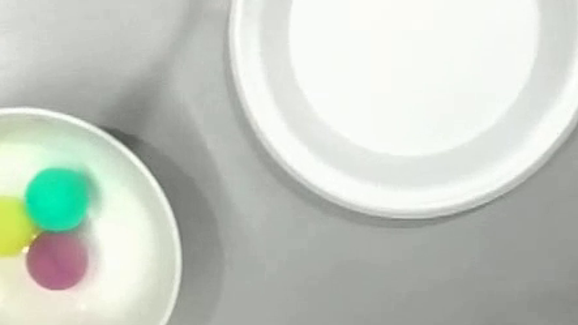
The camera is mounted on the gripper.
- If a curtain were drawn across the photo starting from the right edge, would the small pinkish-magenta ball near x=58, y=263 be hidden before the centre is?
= no
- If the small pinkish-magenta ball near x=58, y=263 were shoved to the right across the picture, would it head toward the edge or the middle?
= the middle
